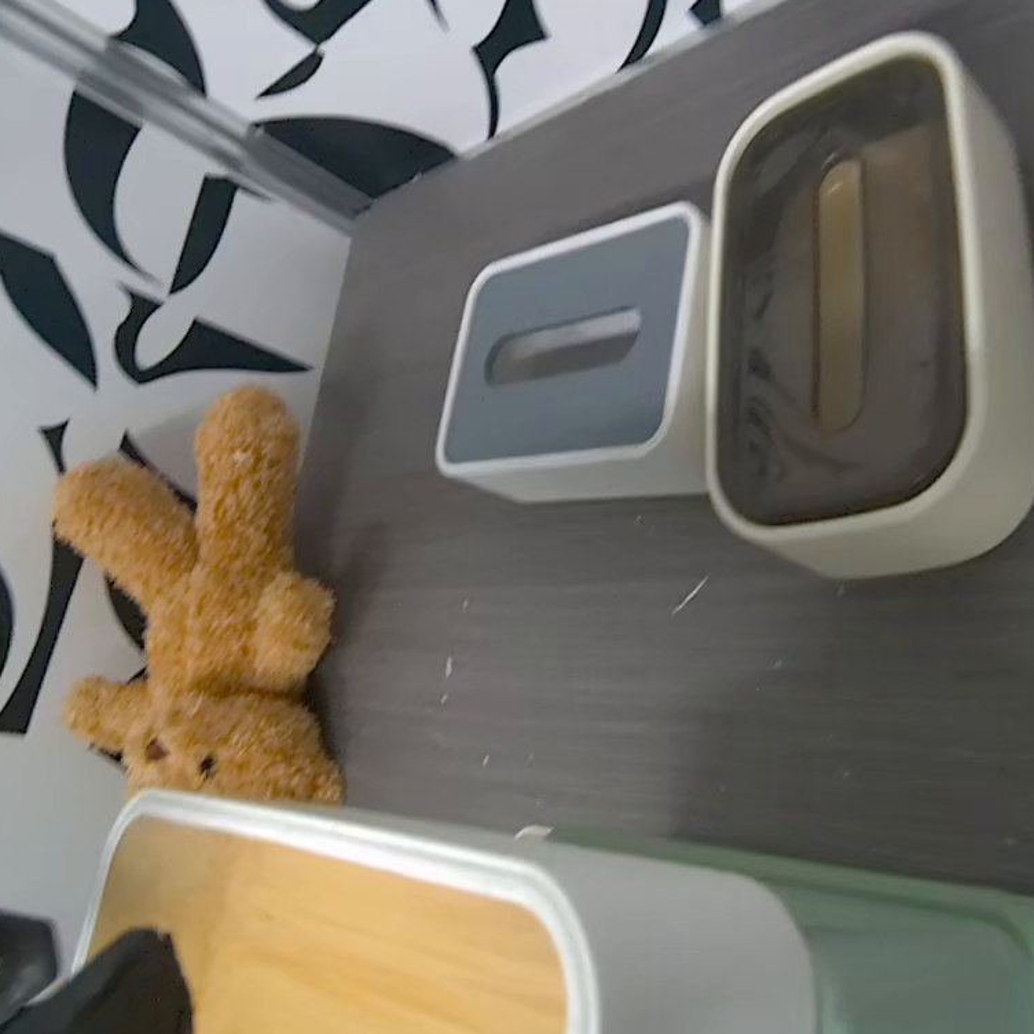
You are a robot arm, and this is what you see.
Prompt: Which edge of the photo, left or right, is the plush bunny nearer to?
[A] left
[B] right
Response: [A] left

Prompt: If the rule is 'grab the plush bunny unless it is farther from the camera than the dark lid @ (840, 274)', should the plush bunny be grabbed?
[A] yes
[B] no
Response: [B] no

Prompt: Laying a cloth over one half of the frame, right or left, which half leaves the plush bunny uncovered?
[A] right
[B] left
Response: [A] right

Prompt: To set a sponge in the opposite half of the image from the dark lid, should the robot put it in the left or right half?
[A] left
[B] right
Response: [A] left

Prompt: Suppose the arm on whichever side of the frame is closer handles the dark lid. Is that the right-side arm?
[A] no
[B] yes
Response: [B] yes

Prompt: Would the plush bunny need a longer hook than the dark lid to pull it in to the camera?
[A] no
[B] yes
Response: [B] yes

